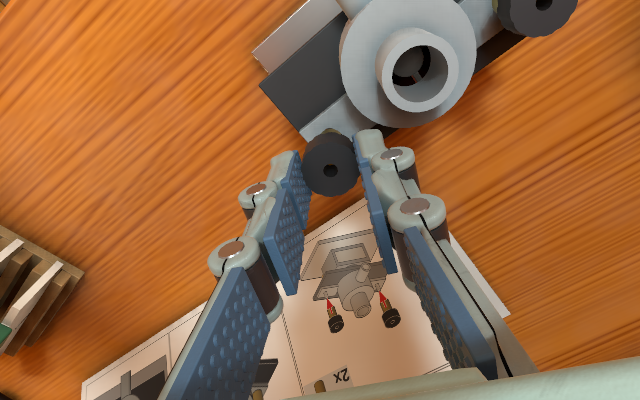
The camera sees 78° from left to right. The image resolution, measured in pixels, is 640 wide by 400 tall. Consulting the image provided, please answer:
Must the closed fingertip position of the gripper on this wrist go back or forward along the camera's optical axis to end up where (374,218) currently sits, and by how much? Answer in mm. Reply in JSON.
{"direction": "back", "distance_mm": 53}

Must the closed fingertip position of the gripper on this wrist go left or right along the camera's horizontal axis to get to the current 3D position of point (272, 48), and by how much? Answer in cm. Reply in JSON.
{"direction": "left", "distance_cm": 3.7}

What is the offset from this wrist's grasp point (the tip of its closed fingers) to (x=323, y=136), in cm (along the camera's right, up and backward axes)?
(-0.3, 2.2, -1.3)

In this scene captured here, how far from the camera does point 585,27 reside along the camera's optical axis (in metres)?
0.267

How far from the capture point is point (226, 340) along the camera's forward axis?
0.096 meters

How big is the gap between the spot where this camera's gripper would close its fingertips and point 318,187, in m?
0.016

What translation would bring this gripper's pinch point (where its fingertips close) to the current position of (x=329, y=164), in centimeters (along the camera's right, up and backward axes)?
(0.0, 1.1, -2.5)

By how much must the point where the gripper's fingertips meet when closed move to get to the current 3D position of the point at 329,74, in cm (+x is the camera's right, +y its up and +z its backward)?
(0.0, 6.2, -4.7)

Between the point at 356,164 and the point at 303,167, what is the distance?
0.95 inches

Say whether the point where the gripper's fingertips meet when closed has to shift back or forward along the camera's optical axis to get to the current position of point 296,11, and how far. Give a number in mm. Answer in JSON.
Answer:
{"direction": "forward", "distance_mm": 86}

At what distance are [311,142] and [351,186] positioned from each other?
2.8cm

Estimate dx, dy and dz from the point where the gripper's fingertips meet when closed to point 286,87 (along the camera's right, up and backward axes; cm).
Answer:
(-2.3, 5.6, -5.1)

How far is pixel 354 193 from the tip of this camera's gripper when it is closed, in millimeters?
161

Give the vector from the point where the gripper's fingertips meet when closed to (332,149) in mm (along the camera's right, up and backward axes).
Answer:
(1, 15, -6)

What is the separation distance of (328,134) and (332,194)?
0.092 feet

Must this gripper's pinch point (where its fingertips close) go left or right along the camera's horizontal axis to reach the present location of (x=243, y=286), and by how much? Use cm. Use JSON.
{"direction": "left", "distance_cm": 2.6}

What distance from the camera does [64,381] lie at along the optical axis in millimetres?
448

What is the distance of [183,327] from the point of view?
1.262 ft

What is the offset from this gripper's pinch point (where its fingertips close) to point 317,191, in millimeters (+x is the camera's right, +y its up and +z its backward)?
(-6, -3, -16)

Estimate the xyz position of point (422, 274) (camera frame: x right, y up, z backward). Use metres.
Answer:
(0.024, -0.017, -0.092)
